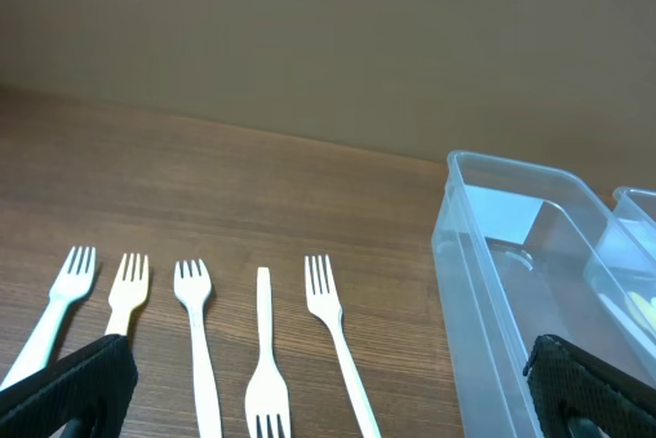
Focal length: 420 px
Moving straight along its axis, the tool tip reaches the level of the white plastic fork at pixel (74, 278) after 19.1 cm.
The off-center distance of the white plastic fork at pixel (74, 278) from the gripper centerline is 20.0 cm to the left.
